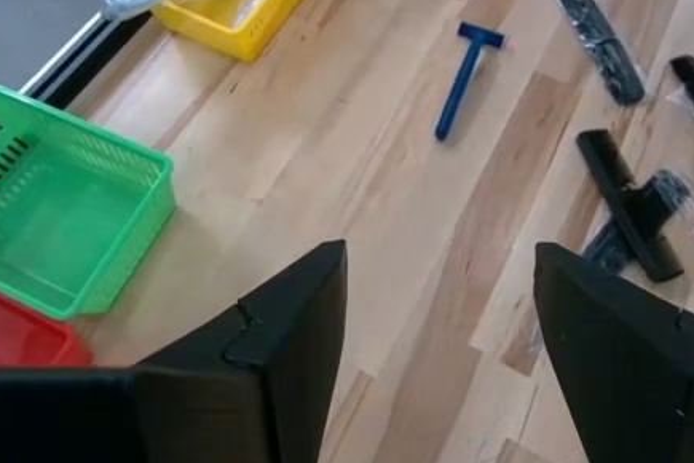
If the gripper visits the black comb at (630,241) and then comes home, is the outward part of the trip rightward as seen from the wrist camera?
yes
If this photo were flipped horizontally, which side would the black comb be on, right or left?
left
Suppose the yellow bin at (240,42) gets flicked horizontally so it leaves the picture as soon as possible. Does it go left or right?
left
